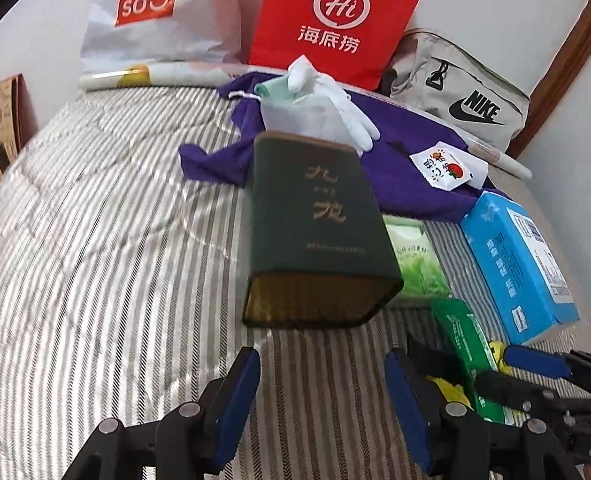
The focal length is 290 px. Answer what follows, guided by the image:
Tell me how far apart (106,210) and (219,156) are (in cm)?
10.1

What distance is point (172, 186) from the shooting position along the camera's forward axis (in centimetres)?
22.7

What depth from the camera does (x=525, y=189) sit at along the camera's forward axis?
495mm

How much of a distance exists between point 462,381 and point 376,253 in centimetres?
11.3

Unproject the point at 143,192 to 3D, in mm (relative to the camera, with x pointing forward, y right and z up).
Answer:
(216, -127, 43)

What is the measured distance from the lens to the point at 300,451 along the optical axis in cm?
12.6

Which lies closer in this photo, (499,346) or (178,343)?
(178,343)

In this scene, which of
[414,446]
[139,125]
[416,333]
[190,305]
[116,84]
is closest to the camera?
[414,446]

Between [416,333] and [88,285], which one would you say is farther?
[416,333]

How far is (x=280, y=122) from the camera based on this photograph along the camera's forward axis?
24.7 centimetres

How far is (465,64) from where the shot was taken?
1.304 feet

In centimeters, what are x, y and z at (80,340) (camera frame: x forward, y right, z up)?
(13.2, -13.4, -5.4)

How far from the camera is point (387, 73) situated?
46.6 centimetres

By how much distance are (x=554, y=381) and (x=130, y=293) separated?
1.340 ft

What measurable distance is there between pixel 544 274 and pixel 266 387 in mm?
259

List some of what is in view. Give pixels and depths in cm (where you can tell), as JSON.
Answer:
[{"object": "white sachet", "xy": [445, 168], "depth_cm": 31.9}, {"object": "beige Nike bag", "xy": [464, 95], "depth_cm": 41.9}, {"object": "dark green tin", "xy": [318, 232], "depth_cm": 14.1}, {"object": "white Miniso bag", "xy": [149, 11]}, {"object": "red paper bag", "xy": [337, 16]}]

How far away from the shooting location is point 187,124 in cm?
29.2

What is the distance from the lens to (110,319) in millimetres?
146
